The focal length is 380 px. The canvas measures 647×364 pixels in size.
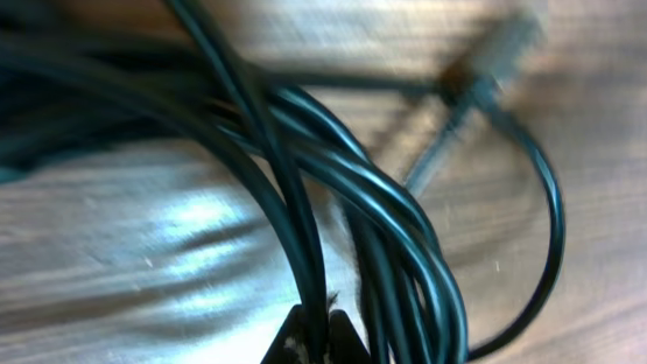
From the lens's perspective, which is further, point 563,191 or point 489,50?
point 563,191

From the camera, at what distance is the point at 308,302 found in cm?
9.2

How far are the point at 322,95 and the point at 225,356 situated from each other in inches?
3.78

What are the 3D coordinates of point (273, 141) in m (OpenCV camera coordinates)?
(-0.012, -0.010, 0.092)

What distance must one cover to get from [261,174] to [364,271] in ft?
0.173

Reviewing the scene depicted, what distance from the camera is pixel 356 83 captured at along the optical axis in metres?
0.097

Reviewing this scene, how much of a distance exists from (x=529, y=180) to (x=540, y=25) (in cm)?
5.2

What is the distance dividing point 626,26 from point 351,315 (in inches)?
4.99

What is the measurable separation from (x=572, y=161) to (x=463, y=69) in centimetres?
6.4

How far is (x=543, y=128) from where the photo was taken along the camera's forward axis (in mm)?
122

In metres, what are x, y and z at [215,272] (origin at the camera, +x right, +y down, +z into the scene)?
(-0.032, 0.027, 0.112)

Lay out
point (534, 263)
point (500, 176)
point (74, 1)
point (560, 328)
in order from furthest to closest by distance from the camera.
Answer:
point (560, 328), point (534, 263), point (500, 176), point (74, 1)

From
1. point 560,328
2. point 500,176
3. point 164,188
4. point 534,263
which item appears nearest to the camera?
point 164,188

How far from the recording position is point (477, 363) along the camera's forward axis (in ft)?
0.602

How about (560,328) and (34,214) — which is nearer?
(34,214)

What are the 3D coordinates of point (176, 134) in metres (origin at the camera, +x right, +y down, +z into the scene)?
(-0.035, -0.011, 0.090)

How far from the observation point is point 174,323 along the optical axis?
117mm

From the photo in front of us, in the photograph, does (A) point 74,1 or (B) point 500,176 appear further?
(B) point 500,176

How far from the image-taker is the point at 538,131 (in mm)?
122

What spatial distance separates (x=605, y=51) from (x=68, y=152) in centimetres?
15.0

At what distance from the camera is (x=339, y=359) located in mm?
65

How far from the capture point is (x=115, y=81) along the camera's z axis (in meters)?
0.079

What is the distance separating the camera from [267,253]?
0.376 ft
